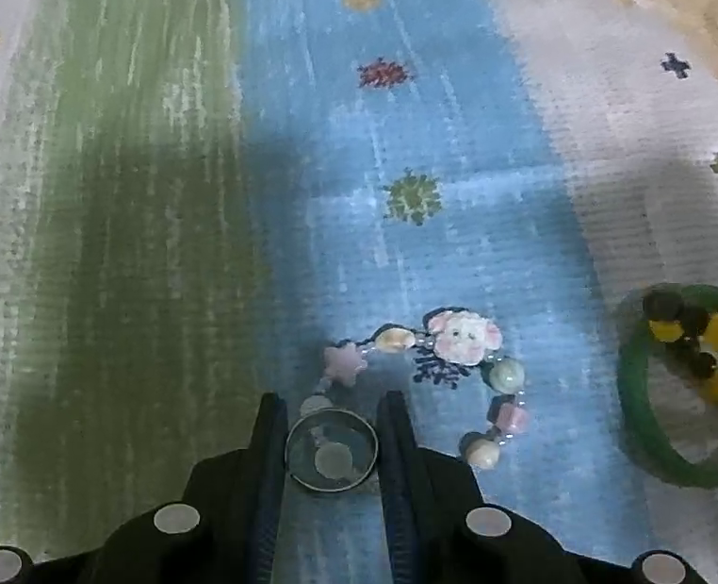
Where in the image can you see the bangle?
[670, 452]

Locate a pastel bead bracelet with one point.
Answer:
(459, 368)

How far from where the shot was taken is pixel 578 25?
24.2cm

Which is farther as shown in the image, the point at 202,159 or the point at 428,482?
the point at 202,159

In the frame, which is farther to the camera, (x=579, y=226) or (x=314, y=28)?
(x=314, y=28)

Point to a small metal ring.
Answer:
(331, 452)

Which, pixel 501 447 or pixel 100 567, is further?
pixel 501 447

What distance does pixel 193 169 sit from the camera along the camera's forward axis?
0.652 ft

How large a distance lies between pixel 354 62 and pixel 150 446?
165 millimetres

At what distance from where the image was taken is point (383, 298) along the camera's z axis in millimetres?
184

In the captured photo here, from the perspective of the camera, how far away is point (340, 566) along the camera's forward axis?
0.150m

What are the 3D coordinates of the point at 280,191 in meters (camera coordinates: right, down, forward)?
(-0.027, -0.035, 0.198)

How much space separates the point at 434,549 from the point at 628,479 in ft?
0.388

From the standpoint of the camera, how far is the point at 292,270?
0.186 m

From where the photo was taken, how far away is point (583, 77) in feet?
0.743

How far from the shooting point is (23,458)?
150 millimetres

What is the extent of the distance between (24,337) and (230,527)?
0.420ft

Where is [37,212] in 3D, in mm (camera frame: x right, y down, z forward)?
(-116, -28, 185)

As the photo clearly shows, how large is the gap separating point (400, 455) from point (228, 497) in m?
0.031

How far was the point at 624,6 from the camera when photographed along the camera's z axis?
253mm
